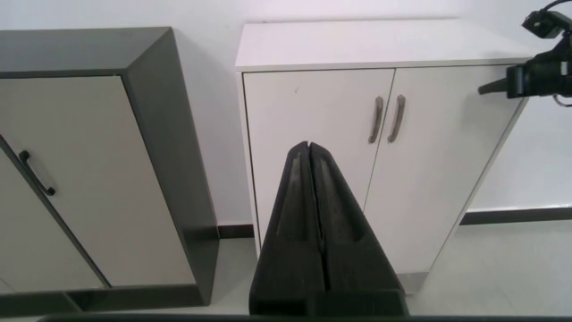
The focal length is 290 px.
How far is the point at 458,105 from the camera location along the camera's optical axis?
52.3 cm

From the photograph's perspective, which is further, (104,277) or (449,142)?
(104,277)

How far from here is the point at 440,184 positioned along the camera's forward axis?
0.644 m

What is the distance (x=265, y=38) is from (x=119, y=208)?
1.535ft

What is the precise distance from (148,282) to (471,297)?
3.337ft

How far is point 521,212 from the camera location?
3.959ft

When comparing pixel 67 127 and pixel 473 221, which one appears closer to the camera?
pixel 67 127

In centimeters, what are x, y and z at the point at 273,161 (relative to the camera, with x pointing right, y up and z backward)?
(-1.8, 0.7, -57.8)

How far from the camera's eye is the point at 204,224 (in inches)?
35.97

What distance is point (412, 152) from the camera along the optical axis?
58.6 cm

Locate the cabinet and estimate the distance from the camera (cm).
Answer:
[358,54], 50.0 cm

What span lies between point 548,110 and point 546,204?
1.701 feet

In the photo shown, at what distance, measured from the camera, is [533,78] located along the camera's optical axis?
16.84 inches

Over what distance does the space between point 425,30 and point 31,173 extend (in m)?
0.830

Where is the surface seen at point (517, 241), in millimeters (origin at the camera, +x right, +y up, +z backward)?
(892, -292, -1129)

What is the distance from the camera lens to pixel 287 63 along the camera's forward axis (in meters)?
0.460

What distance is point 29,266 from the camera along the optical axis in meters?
0.773

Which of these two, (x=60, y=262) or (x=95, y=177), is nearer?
(x=95, y=177)
